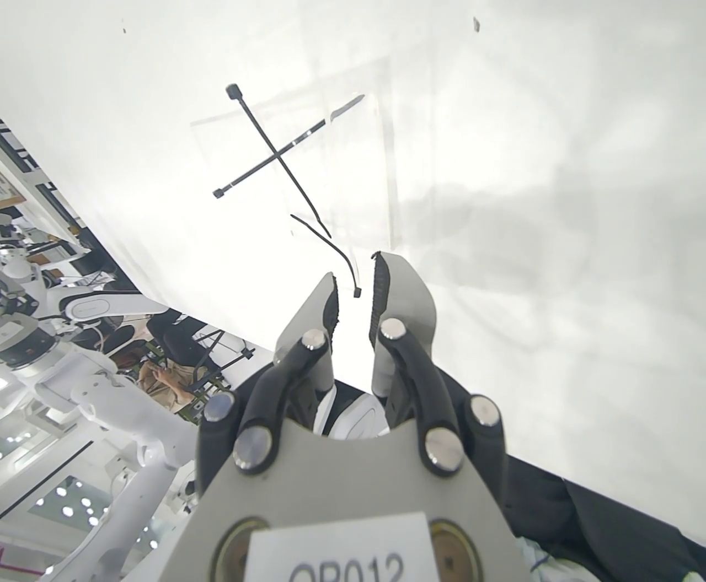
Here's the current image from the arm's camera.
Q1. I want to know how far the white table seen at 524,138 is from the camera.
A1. 10.1 cm.

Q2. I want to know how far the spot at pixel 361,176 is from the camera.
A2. 14.6 cm.

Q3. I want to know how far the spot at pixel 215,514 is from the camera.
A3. 4.9 cm.

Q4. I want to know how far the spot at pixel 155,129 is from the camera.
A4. 22.3 cm.

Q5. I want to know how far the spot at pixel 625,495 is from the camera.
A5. 17.3 cm.

